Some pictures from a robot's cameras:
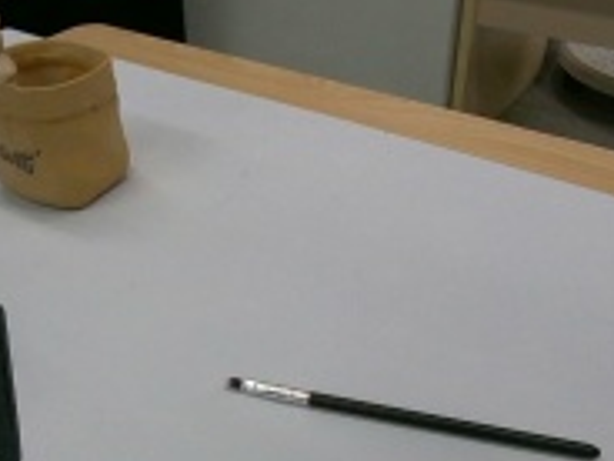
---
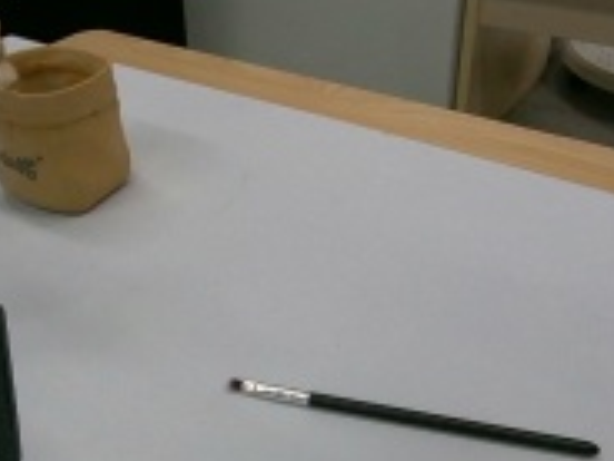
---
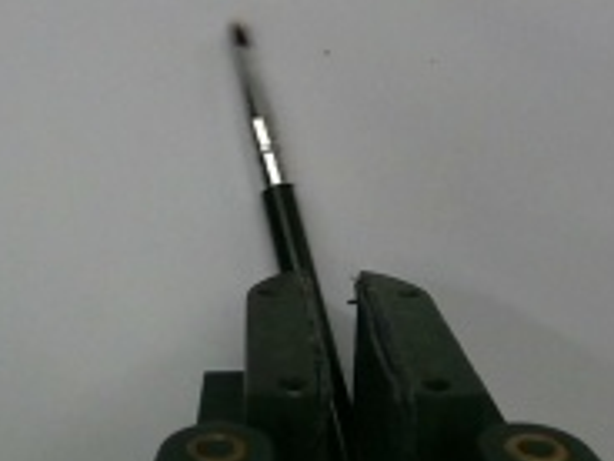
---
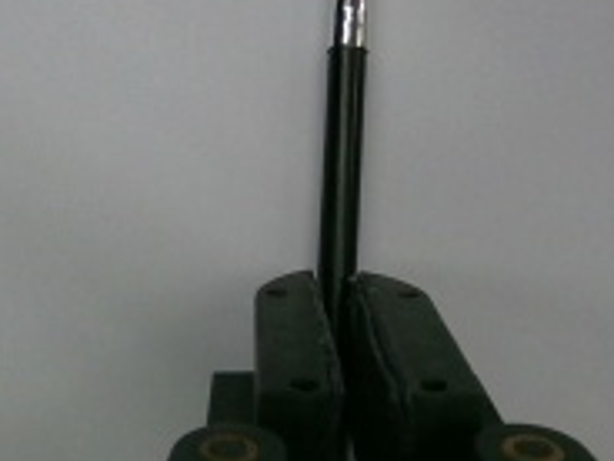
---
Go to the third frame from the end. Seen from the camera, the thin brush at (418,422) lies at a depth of 0.290 meters.
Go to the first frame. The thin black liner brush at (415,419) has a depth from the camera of 0.289 meters.
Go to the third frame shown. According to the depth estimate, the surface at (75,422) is 0.106 meters from the camera.
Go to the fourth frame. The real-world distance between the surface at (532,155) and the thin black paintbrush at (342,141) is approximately 0.030 meters.
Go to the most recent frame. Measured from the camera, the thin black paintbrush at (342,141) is 0.114 meters away.
